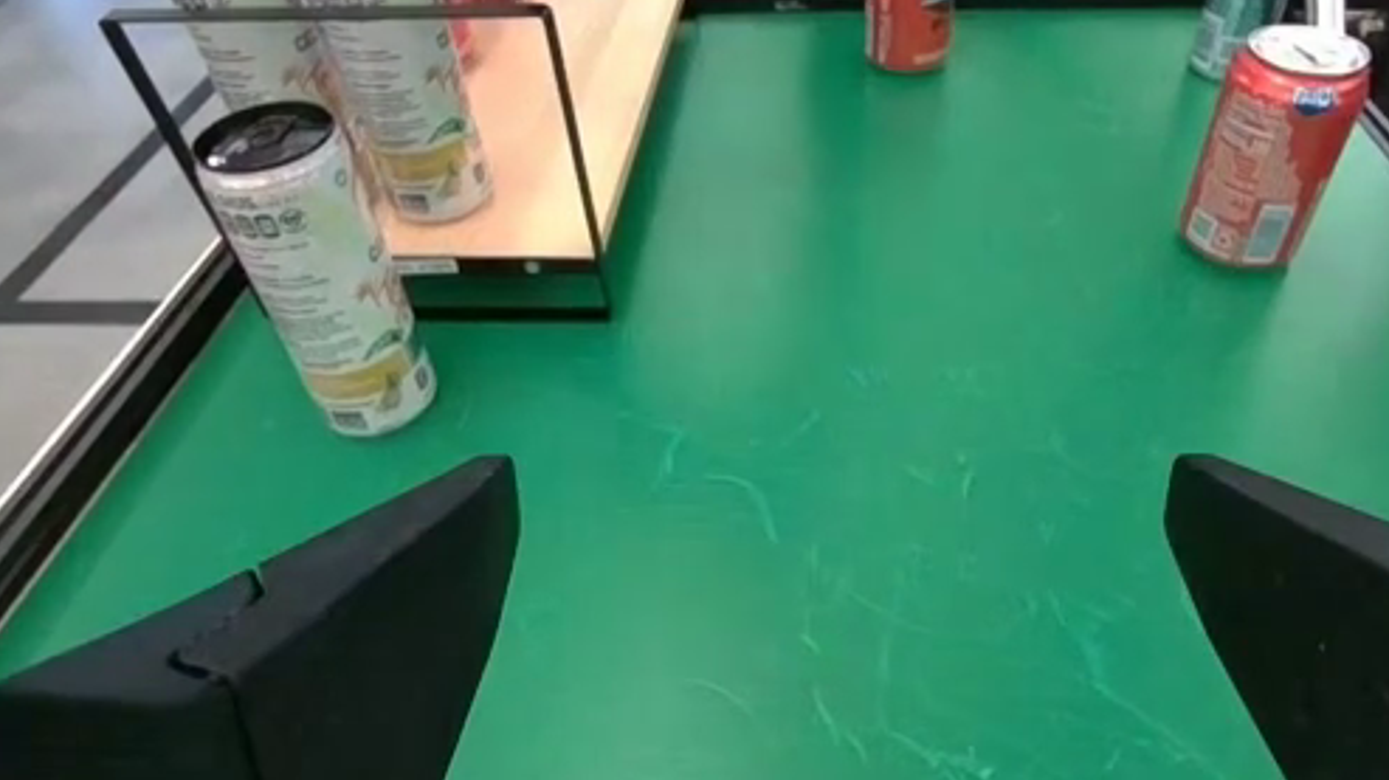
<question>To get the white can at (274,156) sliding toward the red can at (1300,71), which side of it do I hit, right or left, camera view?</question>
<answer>left</answer>
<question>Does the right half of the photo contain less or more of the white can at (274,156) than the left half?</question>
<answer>less</answer>
